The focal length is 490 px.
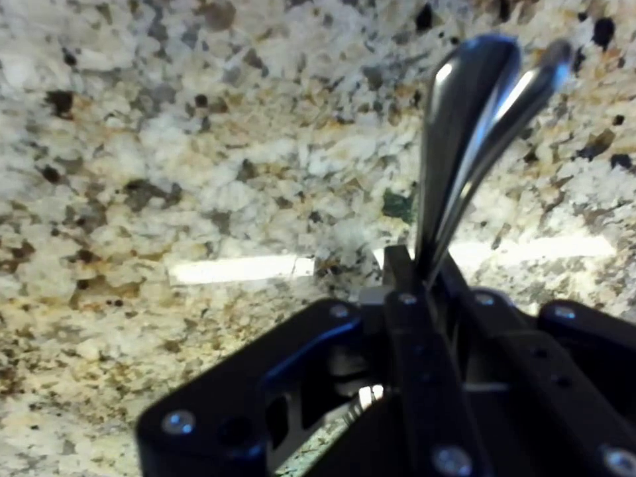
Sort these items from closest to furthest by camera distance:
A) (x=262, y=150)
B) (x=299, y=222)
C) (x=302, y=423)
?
(x=302, y=423)
(x=262, y=150)
(x=299, y=222)

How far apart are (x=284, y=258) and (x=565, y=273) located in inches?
5.74

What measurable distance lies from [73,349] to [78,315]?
22 millimetres

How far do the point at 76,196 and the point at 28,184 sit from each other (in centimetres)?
1.6

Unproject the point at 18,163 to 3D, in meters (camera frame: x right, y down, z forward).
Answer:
(-0.108, -0.027, 0.179)

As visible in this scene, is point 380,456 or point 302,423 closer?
point 380,456

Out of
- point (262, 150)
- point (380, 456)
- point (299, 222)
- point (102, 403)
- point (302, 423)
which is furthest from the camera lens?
point (102, 403)

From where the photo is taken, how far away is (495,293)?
0.129 metres

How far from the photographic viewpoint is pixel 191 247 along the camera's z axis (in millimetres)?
209

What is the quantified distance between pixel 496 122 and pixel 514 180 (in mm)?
97

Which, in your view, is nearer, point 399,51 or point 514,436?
point 514,436

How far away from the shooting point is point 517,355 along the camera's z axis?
3.74 inches

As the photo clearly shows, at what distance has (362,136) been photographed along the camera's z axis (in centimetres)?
19.1

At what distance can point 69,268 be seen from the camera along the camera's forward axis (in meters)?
0.207

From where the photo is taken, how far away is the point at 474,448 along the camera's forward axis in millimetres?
70

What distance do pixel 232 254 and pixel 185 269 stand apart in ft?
0.071

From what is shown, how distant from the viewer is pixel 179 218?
201 millimetres

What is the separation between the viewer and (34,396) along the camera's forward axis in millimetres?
245

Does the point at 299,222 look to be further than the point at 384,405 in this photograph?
Yes

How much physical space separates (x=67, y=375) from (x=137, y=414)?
43mm

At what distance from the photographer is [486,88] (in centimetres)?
12.0

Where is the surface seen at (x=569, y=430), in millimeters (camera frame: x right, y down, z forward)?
(39, 30, 74)

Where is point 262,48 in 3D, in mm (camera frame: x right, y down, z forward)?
(-19, -65, 168)
